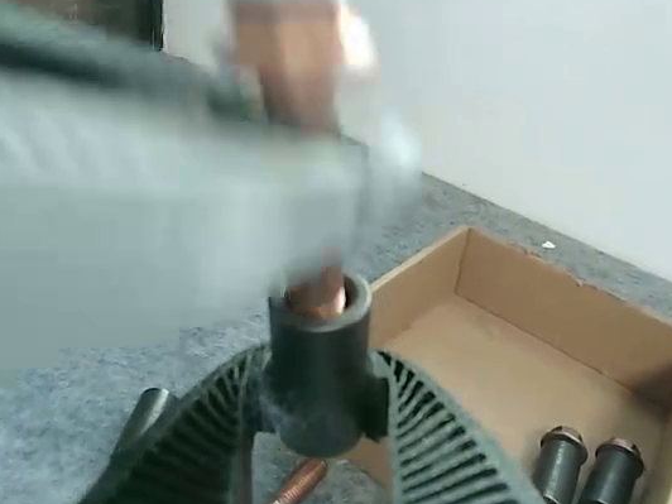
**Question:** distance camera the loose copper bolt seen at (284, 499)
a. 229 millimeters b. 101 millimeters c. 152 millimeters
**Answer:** a

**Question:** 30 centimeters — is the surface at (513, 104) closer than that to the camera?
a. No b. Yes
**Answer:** a

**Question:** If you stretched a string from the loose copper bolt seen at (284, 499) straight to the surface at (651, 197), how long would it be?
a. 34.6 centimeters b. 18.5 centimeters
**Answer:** a

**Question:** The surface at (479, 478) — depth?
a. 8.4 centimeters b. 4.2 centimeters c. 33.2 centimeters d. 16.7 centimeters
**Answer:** a

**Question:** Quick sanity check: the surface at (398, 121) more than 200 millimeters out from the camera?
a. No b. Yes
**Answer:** b

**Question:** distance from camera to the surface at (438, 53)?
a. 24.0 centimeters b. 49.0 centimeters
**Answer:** b

